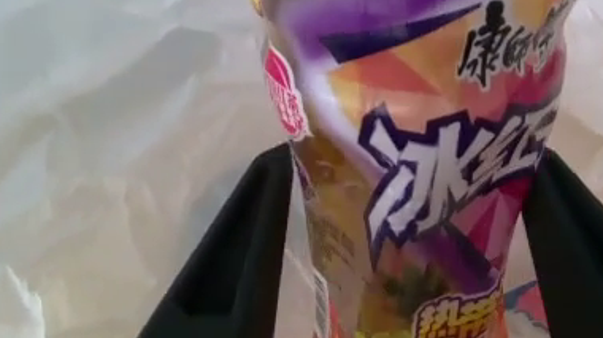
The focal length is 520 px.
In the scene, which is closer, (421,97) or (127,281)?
(421,97)

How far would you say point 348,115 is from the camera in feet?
0.263

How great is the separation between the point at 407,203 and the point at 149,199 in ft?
0.390

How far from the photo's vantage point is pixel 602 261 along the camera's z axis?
0.268ft

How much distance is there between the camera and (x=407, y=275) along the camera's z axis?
9.9 cm

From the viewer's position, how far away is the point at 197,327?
7.7 centimetres

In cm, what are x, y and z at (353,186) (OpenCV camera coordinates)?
(0.9, 0.3, 9.0)

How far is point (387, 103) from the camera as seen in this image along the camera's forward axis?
7.7cm

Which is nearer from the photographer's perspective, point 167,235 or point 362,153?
point 362,153

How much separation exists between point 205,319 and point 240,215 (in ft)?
0.086

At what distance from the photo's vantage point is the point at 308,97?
0.083m

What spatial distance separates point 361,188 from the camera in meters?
0.089

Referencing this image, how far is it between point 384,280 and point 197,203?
4.06 inches

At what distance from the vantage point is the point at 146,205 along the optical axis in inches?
7.27

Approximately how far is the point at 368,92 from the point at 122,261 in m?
0.134

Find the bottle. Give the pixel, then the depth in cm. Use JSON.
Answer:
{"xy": [416, 180], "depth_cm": 8.5}

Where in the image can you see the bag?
(51, 211)

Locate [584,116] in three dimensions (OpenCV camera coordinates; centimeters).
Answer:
(9.7, -1.8, 16.8)
